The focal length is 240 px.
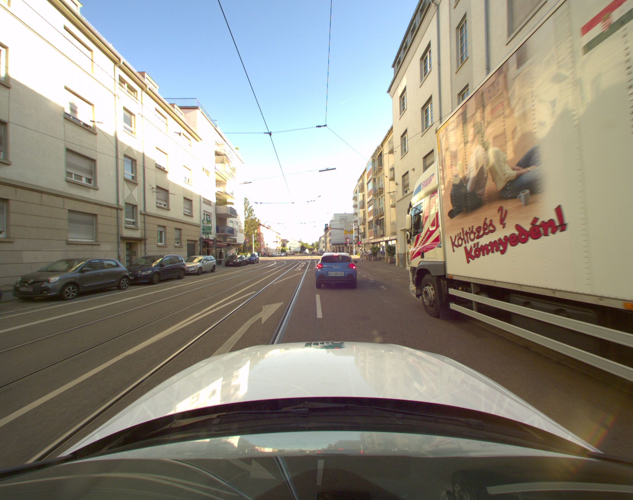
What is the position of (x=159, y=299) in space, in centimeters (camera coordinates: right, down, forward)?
(-527, 166, 824)

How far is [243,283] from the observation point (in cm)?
1194

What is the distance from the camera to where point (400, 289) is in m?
9.29

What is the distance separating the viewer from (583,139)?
2133mm

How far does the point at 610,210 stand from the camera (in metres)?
1.97

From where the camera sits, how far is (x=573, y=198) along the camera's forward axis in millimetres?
2247

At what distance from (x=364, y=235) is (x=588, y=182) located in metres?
37.7

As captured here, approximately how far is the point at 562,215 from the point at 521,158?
827mm

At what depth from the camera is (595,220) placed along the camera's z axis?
2067 millimetres

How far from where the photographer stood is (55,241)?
487 inches

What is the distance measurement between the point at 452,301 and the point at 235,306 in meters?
5.48

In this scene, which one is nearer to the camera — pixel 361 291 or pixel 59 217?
pixel 361 291

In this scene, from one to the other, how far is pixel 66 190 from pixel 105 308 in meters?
10.4

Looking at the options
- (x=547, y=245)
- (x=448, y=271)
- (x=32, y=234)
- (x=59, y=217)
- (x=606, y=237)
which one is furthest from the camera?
(x=59, y=217)

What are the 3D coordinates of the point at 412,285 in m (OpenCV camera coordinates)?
(2.69, 1.00, 6.71)

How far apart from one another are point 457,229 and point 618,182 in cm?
227

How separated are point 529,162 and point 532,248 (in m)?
0.96

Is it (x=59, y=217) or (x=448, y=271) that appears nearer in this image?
(x=448, y=271)

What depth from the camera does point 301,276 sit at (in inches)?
567

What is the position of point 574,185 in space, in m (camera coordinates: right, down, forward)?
(2.42, -0.59, 2.21)

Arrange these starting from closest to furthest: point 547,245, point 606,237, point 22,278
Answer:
point 606,237, point 547,245, point 22,278

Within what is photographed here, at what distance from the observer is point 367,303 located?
6.92 m

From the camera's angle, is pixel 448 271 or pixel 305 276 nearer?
pixel 448 271
